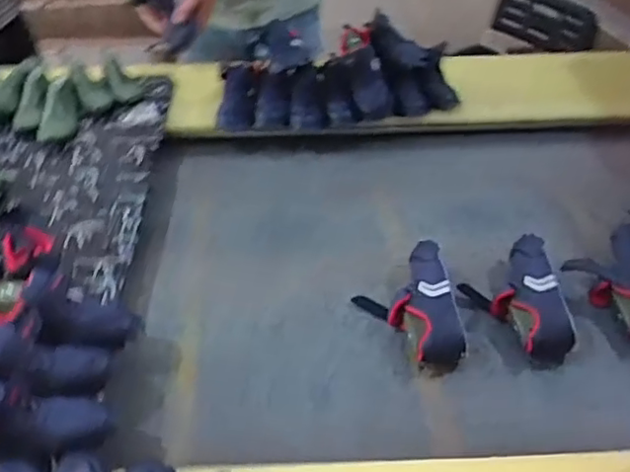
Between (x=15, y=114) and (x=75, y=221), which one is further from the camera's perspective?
(x=15, y=114)

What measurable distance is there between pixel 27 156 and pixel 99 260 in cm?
42.0

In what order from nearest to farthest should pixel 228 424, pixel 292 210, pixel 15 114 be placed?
pixel 228 424 → pixel 292 210 → pixel 15 114

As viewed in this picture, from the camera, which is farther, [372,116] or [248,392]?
[372,116]

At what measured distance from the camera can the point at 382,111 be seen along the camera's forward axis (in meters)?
1.283

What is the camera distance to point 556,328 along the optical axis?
2.976ft

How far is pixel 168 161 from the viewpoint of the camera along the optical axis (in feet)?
4.128

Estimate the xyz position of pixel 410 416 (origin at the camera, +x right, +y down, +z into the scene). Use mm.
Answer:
(129, 244, 848)

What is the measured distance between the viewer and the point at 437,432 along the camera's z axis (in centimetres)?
83.6

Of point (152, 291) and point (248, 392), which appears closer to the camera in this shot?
point (248, 392)

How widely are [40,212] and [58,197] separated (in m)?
0.040

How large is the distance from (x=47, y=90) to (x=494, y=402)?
1.082 m

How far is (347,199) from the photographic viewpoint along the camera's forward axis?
1166mm

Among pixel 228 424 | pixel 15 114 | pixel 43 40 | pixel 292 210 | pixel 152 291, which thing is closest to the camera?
pixel 228 424

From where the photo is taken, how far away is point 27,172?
1.250m

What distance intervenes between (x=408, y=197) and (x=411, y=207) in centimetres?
2.1

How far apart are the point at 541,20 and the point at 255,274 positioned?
1.538m

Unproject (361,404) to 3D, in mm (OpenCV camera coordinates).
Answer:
(64, 230, 858)

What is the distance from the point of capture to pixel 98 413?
2.524 ft

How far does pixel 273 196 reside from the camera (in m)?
1.184

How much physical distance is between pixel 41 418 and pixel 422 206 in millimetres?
726

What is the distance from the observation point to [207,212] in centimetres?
116.9

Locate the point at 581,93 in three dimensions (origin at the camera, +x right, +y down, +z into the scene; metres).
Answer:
(0.665, -0.356, 1.567)
